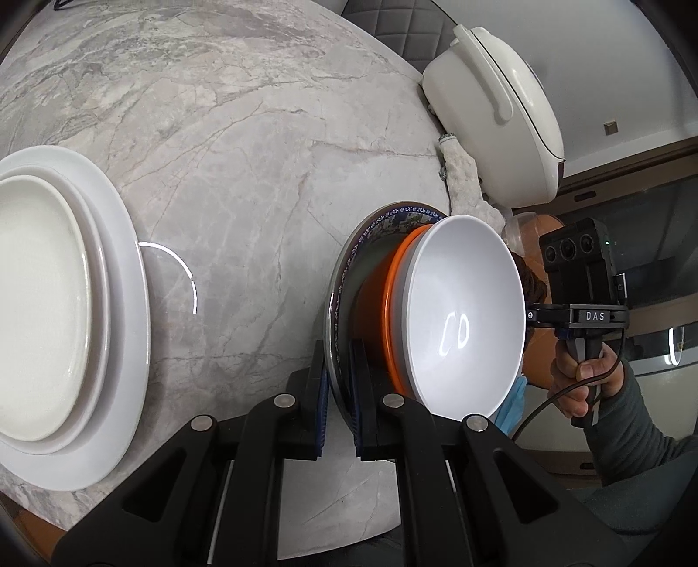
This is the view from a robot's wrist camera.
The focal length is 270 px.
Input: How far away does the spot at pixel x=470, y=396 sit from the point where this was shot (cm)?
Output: 13.7
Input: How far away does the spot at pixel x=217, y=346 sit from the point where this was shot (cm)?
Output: 16.0
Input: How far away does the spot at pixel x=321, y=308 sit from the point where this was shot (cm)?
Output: 21.1
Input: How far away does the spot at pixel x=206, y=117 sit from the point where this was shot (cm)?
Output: 17.4
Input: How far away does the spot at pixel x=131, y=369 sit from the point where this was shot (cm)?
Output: 10.8
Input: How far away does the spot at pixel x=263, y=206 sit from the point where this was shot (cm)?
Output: 19.5
